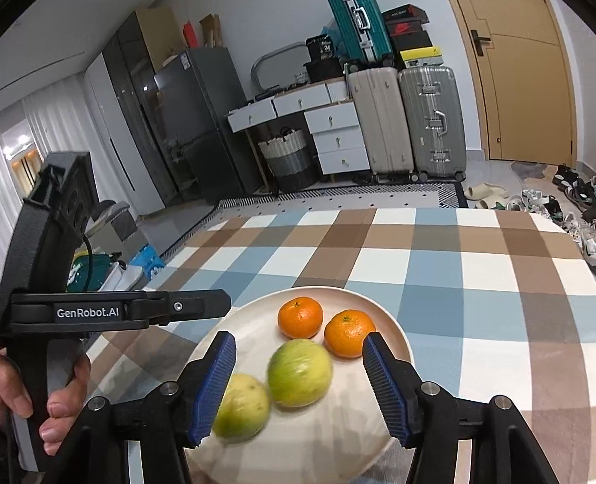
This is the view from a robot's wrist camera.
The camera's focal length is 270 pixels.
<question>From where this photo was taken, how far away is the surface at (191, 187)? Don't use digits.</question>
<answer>Two hundred sixty-two centimetres.</answer>
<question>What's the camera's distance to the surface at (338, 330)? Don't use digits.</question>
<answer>Twenty centimetres.</answer>
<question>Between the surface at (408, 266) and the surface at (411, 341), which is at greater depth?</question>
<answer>The surface at (408, 266).</answer>
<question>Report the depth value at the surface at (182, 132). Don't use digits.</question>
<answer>Two hundred eight centimetres.</answer>
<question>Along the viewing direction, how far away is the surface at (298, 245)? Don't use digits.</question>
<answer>Forty centimetres.</answer>
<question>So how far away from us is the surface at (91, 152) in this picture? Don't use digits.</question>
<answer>Two hundred fifty-six centimetres.</answer>
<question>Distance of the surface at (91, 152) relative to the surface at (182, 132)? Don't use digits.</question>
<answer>One hundred seventy-seven centimetres.</answer>
